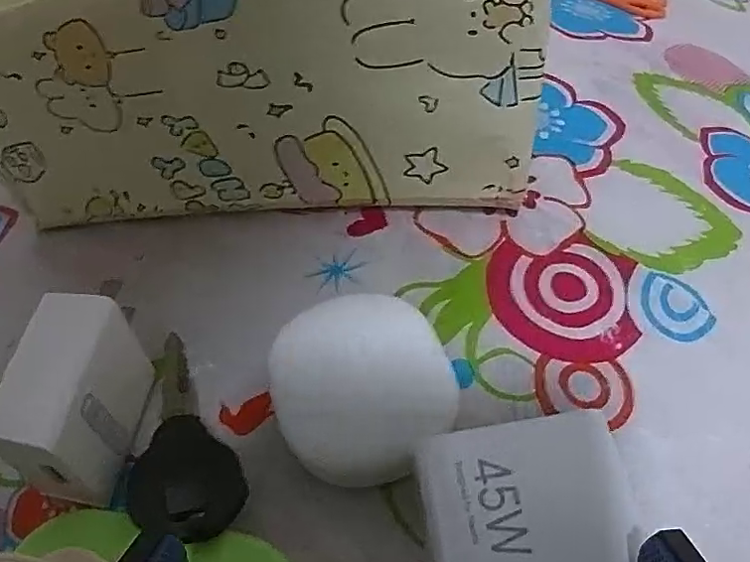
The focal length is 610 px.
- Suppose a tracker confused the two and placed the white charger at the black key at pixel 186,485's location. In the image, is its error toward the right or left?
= right
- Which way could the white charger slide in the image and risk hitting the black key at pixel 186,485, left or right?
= right
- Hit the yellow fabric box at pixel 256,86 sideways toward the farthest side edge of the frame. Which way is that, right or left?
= right
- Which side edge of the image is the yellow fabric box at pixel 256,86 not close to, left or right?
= right
